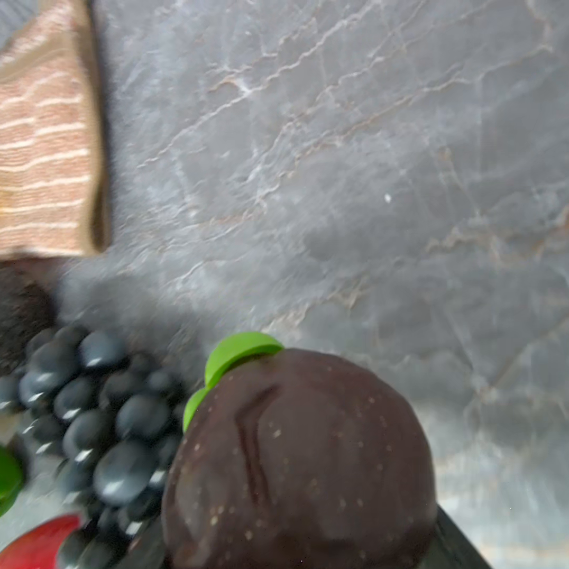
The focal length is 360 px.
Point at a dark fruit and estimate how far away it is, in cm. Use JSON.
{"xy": [126, 468], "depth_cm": 12.2}
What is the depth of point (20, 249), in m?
0.214
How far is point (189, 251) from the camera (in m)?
0.166
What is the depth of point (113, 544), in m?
0.135
